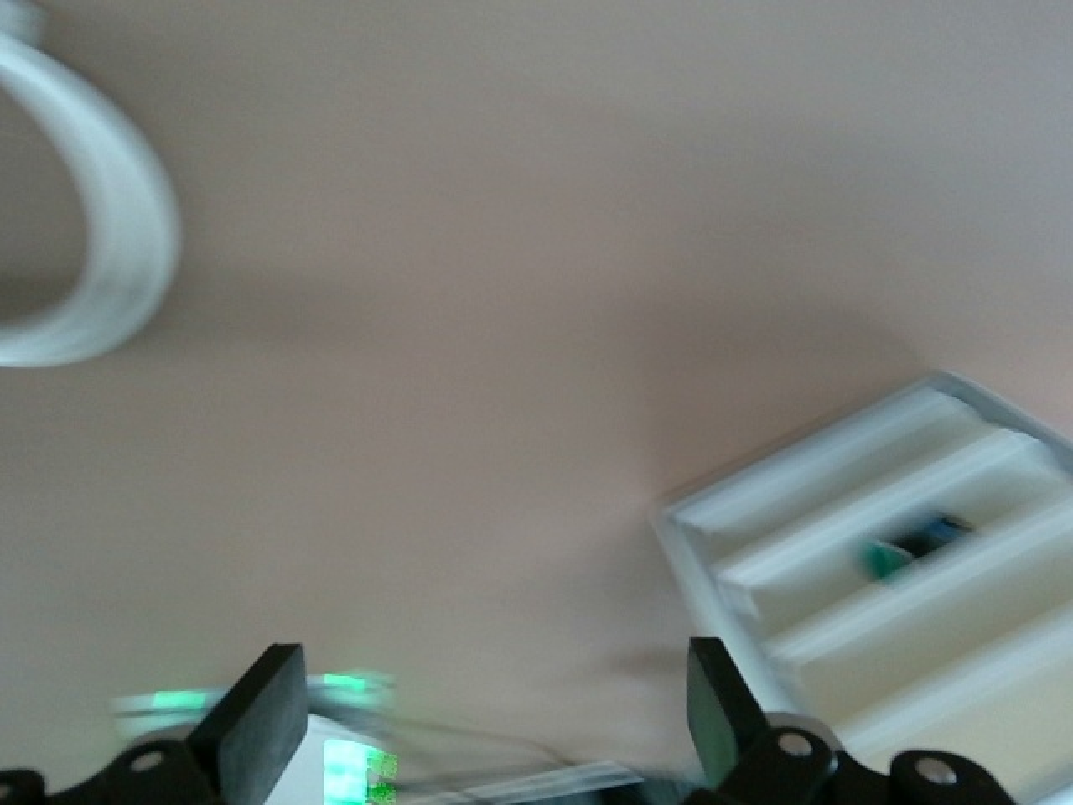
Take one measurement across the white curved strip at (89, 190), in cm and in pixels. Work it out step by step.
Actual span ~ 14.1 cm
Opposite edges: (89, 84), (89, 356)
Span in pixels = 356 - 84 = 272 px
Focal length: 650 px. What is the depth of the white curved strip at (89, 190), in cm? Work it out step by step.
Depth = focal length * actual span / span in pixels = 650 * 14.1 / 272 = 33.7 cm
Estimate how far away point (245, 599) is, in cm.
49.9
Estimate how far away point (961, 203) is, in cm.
46.7
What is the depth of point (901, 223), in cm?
46.2
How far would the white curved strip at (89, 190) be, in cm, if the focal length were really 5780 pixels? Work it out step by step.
Depth = focal length * actual span / span in pixels = 5780 * 14.1 / 272 = 299.6 cm
